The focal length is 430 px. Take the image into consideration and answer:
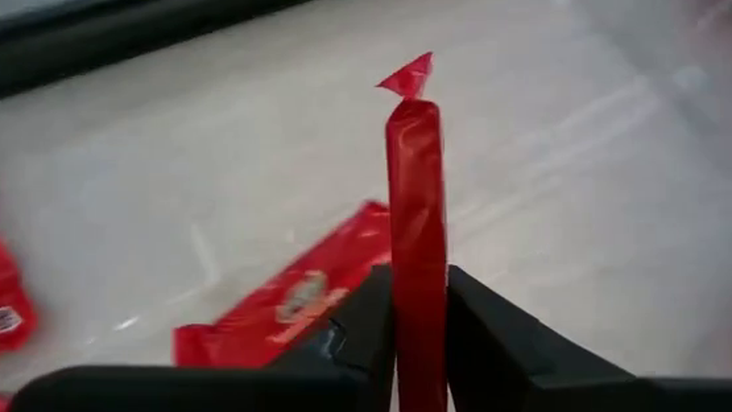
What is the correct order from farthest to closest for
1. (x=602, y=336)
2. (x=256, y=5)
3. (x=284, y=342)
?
(x=256, y=5), (x=602, y=336), (x=284, y=342)

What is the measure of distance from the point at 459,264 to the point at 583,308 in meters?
0.049

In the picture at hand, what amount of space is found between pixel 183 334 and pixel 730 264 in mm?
207

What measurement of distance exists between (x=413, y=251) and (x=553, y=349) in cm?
2.8

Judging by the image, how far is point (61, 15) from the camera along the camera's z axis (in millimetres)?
162

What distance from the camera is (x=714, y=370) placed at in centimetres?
15.5

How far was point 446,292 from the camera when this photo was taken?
0.279 ft

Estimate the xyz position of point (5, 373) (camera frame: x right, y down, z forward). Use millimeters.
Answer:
(-116, 54, 135)

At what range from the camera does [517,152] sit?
0.581ft

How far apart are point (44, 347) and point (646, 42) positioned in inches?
10.94

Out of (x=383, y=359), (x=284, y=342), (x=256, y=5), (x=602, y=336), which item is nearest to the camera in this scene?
(x=383, y=359)

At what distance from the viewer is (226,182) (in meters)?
0.162

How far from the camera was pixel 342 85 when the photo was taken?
180 millimetres

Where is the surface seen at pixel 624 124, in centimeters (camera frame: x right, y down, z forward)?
(11.3, -3.5, 18.6)

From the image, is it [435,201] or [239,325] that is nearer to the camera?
[435,201]

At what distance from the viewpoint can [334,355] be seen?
0.202 feet

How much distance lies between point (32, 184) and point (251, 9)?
10.9cm

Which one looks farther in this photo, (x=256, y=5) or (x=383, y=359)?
(x=256, y=5)

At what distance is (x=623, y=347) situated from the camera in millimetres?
155

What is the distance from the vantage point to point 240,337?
135 mm

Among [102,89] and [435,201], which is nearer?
[435,201]

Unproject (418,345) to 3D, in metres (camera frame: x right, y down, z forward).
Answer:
(0.010, 0.026, 0.081)
